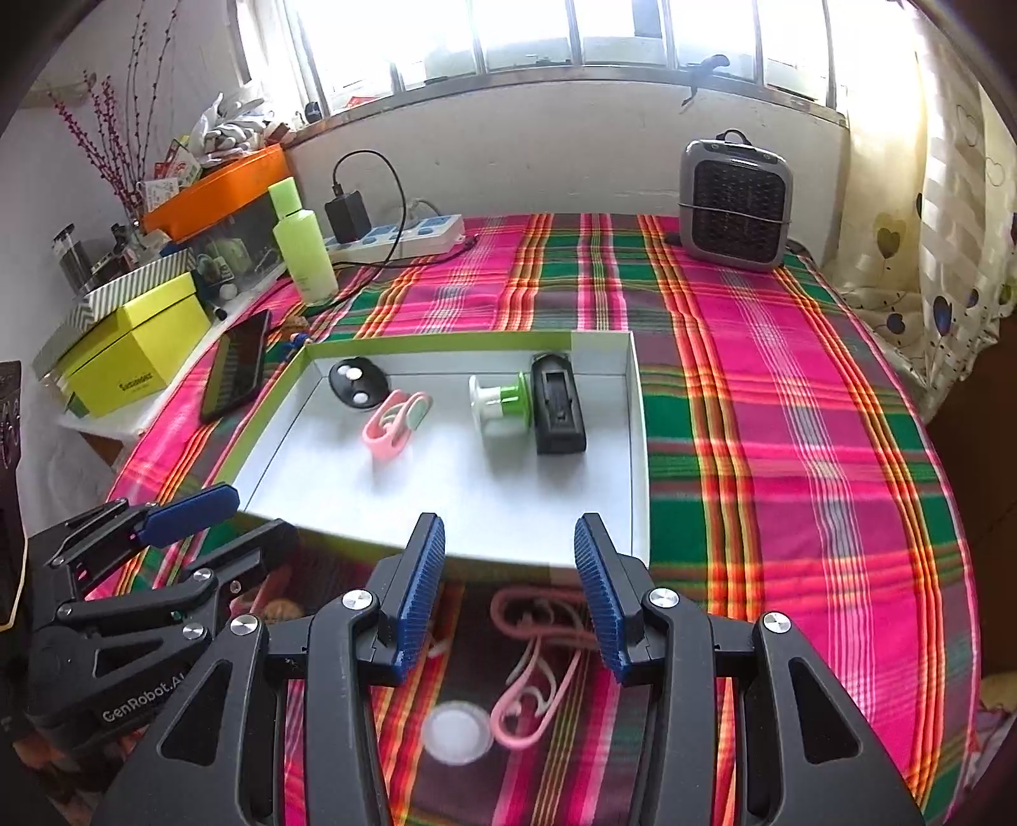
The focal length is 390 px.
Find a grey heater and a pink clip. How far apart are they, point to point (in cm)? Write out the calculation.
Grey heater: pixel (736, 187), depth ~ 27.0 cm
Pink clip: pixel (400, 414), depth ~ 22.8 cm
Gap across the image ~ 35.5 cm
Depth gap = 27.0 - 22.8 = 4.2 cm
Total distance = sqrt(gap across the image**2 + depth gap**2) = sqrt(35.5**2 + 4.2**2) = 35.7 cm
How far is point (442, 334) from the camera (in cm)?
24.8
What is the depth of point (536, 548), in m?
0.18
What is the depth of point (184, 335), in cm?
40.0
